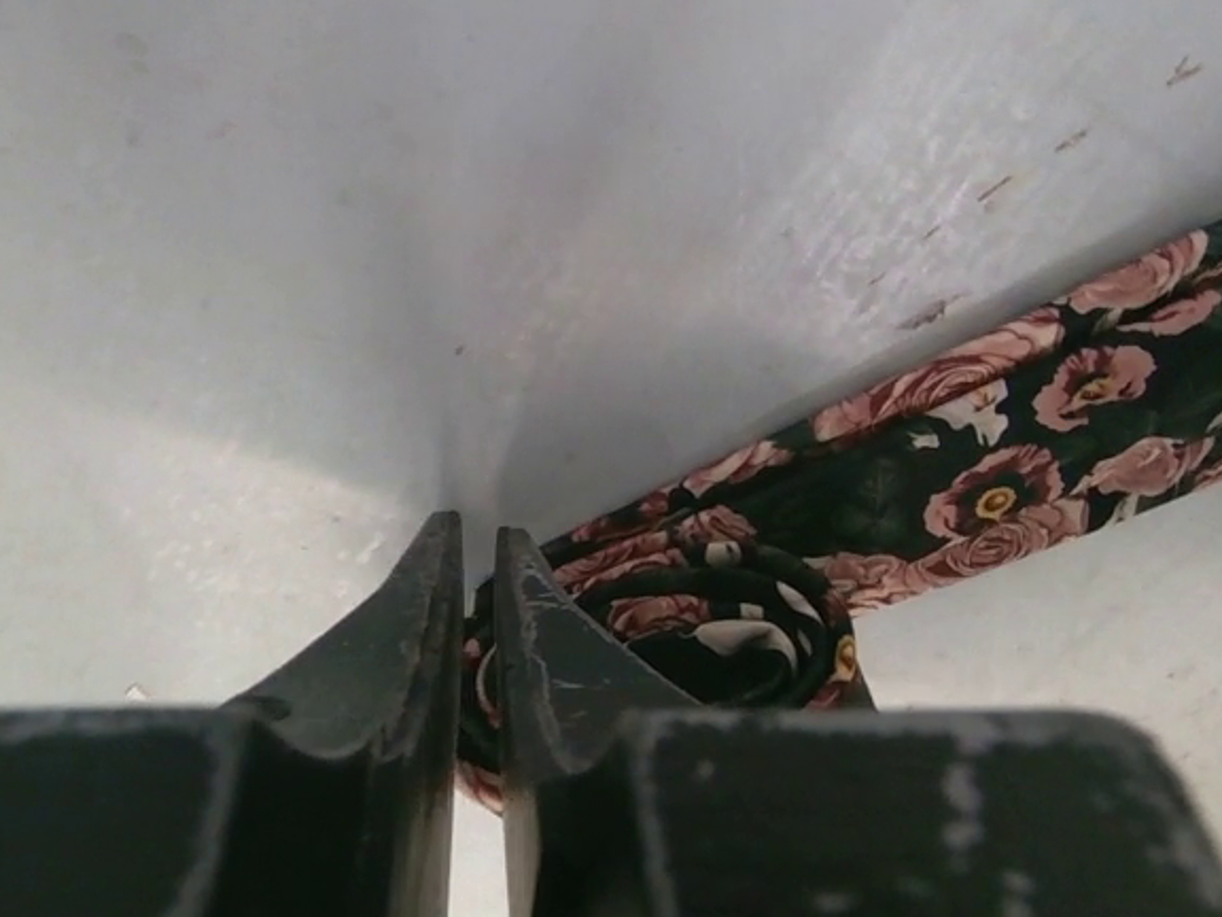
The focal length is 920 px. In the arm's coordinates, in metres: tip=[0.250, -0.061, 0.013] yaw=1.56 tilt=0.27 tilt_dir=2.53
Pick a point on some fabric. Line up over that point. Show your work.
Fabric: pixel (1176, 374)
Going straight down, the gripper lands at: (465, 519)
Gap right in the image ~ 0.111 m
Gap up in the image ~ 0.025 m
Image right, in the arm's axes = (cos(yaw), sin(yaw)) = (cos(1.56), sin(1.56)) = (0.011, 1.000)
Image up, in the arm's axes = (-sin(yaw), cos(yaw)) = (-1.000, 0.011)
Move = gap right * image right + gap up * image up = 0.111 * (0.011, 1.000) + 0.025 * (-1.000, 0.011) = (-0.024, 0.111) m
Goal = tip + move = (0.250, -0.061) + (-0.024, 0.111) = (0.226, 0.050) m
Distance to move = sqrt((-0.024)**2 + 0.111**2) = 0.114 m
Lined up to begin with (within 0.02 m)? 0.114 >= 0.02, so no
